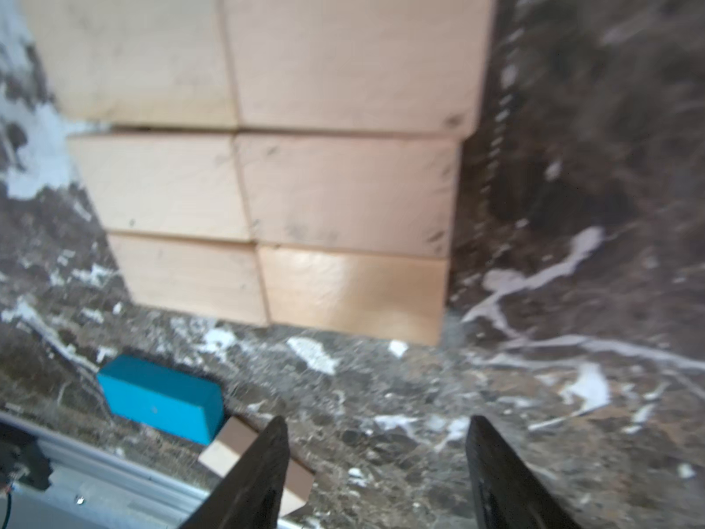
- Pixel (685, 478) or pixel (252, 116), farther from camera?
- Pixel (685, 478)
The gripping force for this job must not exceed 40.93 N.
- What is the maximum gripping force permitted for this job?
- The maximum permitted gripping force is 40.93 N.
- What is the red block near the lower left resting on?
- The block there is blue, not red; it rests on a marbled surface.
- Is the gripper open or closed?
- Open
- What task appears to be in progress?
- Arranging or stacking wooden blocks
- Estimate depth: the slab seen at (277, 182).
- About 8.7 centimetres
